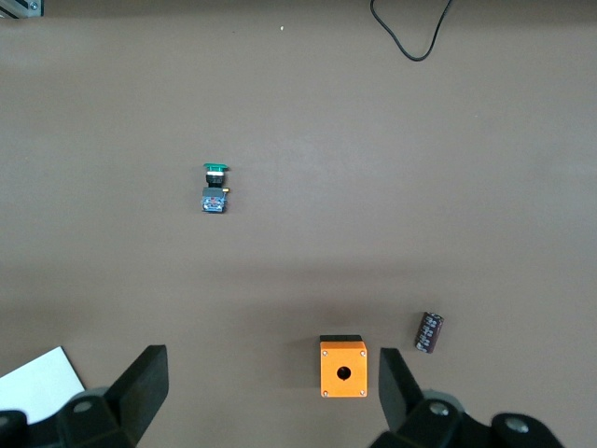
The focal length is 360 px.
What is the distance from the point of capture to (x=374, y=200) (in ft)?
1.99

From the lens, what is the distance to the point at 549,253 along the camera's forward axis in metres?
0.60

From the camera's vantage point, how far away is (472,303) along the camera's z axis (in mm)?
612

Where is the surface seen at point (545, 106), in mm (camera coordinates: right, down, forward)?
(402, -195, 588)

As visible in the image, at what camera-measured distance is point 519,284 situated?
1.994 feet

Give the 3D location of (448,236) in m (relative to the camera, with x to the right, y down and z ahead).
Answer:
(0.248, 0.019, 0.606)

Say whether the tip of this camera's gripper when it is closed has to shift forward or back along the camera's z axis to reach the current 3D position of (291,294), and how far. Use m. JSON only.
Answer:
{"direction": "forward", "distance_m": 0.455}

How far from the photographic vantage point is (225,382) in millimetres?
632

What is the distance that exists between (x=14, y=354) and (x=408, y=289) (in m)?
0.70

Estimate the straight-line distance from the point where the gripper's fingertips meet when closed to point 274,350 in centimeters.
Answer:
49.0

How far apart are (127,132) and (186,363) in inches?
16.24

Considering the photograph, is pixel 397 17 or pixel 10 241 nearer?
pixel 397 17

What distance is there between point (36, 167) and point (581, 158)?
0.92 metres

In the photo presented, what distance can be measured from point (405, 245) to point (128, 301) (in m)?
0.49

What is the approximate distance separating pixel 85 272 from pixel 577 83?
2.910 feet

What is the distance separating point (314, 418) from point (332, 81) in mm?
579

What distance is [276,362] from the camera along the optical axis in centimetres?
62.7

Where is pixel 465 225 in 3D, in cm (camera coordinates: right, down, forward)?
(27.7, 0.0, 60.4)

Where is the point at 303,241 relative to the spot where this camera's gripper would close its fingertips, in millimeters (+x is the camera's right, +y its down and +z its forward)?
(15, -33, 449)

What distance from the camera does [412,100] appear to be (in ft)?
1.95

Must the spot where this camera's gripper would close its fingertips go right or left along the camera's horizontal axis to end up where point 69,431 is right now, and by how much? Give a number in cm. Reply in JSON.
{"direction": "left", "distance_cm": 5.2}

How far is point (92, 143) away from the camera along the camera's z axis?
61.1cm

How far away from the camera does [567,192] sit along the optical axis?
59.6 centimetres
